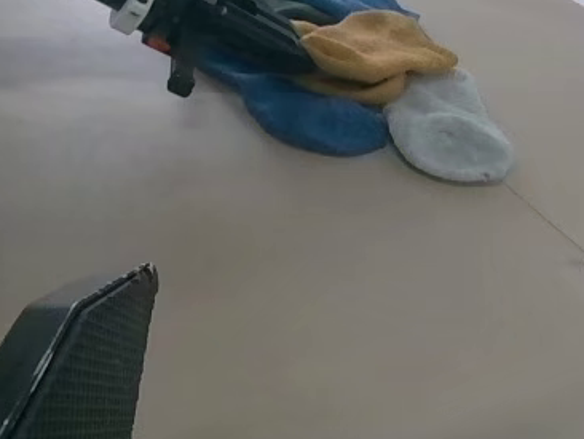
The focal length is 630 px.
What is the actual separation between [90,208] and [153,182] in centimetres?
3.4

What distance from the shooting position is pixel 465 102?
0.423 m

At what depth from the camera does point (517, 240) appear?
0.323 meters

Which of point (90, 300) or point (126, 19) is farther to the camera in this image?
point (126, 19)

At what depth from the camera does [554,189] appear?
0.371 meters

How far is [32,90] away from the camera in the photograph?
13.72 inches

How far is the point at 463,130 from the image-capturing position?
1.215 feet

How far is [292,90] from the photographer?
37.6 centimetres

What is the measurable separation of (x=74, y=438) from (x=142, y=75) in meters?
0.343

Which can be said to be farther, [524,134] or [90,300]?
[524,134]

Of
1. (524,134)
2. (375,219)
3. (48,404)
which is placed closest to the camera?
(48,404)

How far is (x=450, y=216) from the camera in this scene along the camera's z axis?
13.03 inches

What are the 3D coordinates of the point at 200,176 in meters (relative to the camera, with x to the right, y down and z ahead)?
(-0.045, -0.021, 0.317)

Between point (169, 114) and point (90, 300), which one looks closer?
point (90, 300)

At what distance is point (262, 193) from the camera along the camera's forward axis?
0.314 metres

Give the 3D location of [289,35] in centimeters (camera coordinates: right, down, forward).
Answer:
(-0.1, -10.7, 36.9)

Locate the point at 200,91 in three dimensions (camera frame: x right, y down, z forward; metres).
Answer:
(-0.055, -0.078, 0.386)

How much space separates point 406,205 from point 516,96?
7.63 inches

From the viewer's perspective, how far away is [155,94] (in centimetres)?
37.2

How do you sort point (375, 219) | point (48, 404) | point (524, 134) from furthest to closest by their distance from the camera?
point (524, 134)
point (375, 219)
point (48, 404)

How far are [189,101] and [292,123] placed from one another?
0.067 m

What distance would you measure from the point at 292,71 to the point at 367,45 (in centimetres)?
6.7

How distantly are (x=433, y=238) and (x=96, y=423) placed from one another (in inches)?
10.00
